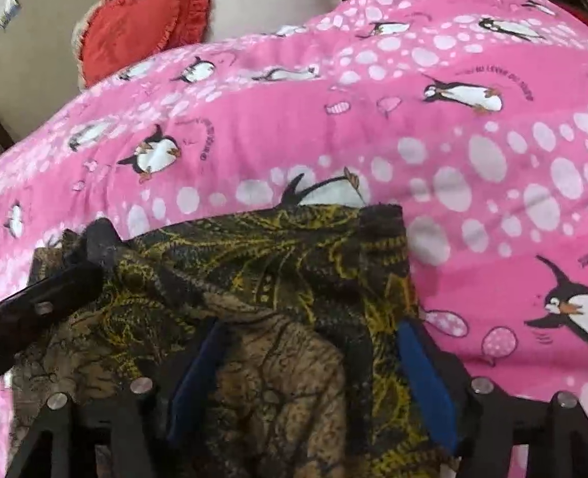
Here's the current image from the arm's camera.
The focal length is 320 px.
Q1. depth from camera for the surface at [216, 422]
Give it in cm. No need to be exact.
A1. 8 centimeters, roughly.

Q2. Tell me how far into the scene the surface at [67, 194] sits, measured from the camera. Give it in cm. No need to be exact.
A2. Somewhere near 19 centimeters.

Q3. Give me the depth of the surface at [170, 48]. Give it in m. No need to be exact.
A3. The camera is 0.51 meters from the surface at [170, 48].

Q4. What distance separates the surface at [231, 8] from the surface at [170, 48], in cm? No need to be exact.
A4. Approximately 15 centimeters.

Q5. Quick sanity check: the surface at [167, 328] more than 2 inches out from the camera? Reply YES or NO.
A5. YES

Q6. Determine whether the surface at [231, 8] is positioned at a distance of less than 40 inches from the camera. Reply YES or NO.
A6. YES

